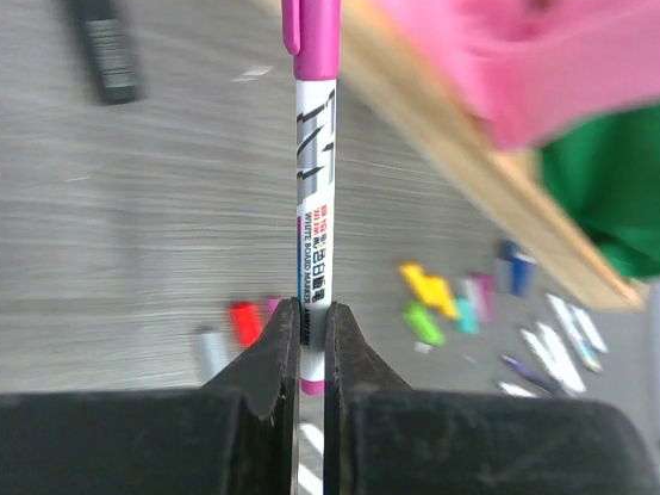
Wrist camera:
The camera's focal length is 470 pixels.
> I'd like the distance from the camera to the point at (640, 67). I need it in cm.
24.0 cm
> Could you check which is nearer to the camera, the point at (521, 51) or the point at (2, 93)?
the point at (2, 93)
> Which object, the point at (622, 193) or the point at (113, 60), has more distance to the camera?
the point at (622, 193)
